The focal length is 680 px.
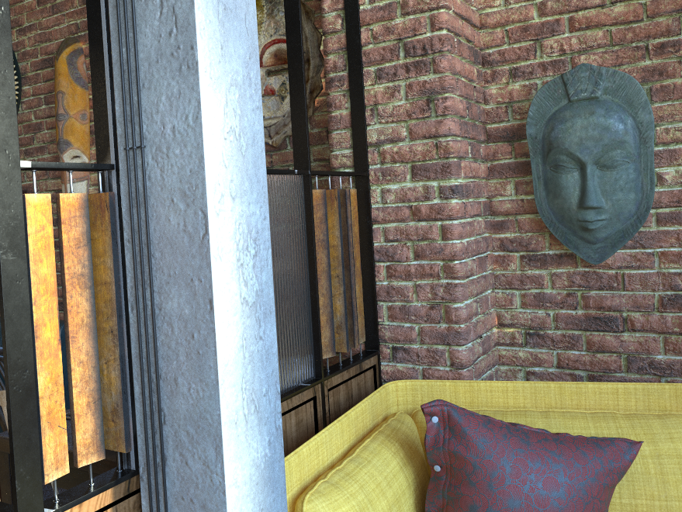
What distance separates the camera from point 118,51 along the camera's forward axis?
1.24m

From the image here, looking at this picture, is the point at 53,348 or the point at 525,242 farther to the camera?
the point at 525,242

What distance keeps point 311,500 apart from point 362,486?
177 millimetres

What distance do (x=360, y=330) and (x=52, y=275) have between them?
4.08 ft

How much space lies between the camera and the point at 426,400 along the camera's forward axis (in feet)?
7.19

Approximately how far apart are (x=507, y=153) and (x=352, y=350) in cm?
86

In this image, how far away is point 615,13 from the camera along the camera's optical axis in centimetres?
225

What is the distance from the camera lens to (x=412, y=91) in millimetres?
2193

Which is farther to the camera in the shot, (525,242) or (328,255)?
(525,242)

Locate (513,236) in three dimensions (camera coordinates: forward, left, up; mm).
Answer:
(2460, -592, 71)

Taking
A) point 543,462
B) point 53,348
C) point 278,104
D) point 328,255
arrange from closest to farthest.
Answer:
point 53,348, point 543,462, point 328,255, point 278,104

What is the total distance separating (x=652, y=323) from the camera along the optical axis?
2.29m

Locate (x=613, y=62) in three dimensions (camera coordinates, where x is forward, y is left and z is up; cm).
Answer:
(227, -86, 62)

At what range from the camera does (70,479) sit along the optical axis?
5.78 feet

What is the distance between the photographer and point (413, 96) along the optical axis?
2.19 m

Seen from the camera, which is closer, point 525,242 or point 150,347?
point 150,347

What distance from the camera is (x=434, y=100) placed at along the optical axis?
216cm

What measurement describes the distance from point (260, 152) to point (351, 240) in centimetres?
87

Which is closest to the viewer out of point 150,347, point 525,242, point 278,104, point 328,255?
point 150,347

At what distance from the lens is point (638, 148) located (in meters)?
2.20

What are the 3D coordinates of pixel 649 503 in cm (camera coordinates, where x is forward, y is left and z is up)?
(188, -78, -63)

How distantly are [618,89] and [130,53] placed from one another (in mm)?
1574

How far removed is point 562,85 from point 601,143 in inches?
8.9
